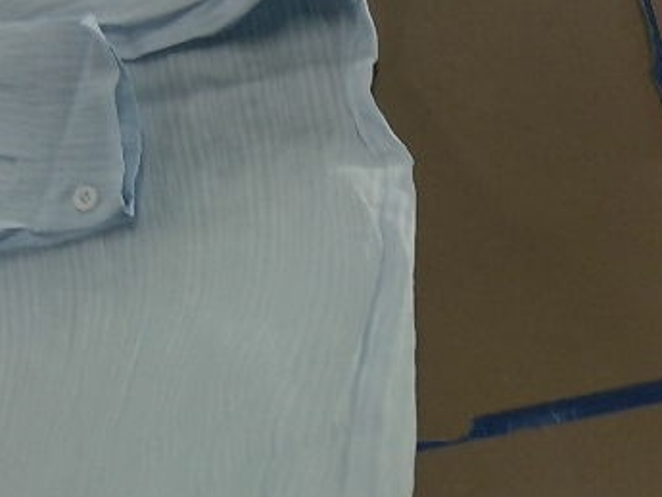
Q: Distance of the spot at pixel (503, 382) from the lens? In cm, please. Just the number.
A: 40.2
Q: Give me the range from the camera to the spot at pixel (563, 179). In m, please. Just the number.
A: 0.411
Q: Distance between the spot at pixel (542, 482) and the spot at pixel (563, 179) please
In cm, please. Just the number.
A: 13.8
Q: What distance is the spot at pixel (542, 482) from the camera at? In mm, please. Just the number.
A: 394
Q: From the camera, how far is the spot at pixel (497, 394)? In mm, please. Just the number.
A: 401
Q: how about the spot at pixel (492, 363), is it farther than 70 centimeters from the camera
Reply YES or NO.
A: NO
